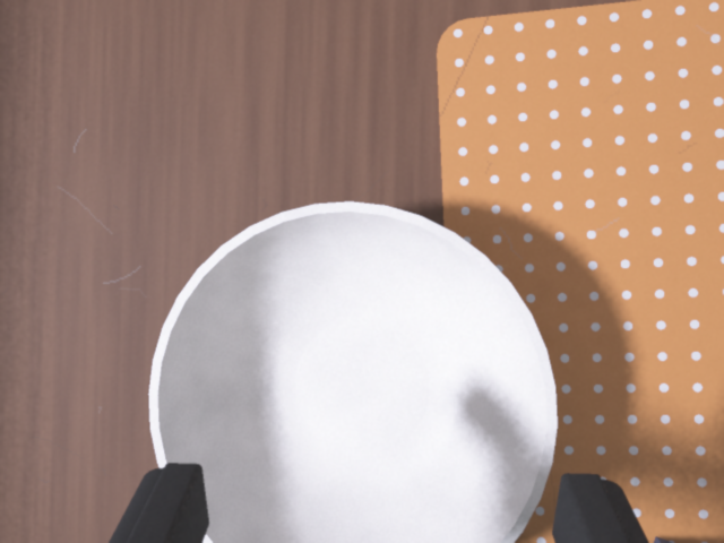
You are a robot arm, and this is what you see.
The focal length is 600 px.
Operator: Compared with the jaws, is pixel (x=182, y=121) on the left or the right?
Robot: left
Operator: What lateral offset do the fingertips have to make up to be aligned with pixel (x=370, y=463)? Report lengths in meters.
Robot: 0.004 left
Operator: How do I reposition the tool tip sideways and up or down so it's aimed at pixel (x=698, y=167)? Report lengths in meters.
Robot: 0.110 right; 0.053 up
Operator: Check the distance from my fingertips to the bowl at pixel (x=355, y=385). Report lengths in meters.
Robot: 0.089
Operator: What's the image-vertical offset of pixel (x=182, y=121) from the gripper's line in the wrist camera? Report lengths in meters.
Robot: 0.063 up
